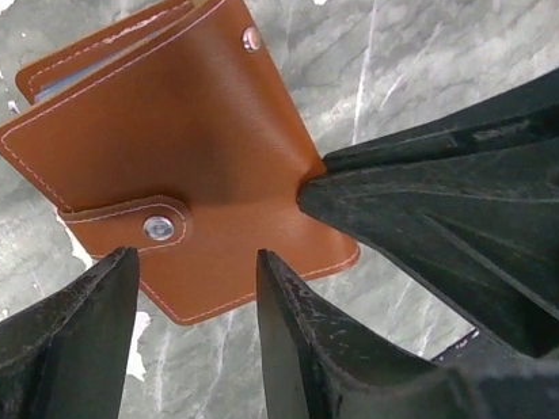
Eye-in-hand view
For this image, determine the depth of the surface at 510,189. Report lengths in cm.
About 11.9 cm
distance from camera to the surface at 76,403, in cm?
About 9.1 cm
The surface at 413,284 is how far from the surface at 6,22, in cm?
About 23.1 cm
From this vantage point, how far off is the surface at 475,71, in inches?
About 10.3 in
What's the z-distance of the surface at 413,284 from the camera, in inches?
About 11.5 in
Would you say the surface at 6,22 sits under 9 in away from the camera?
Yes
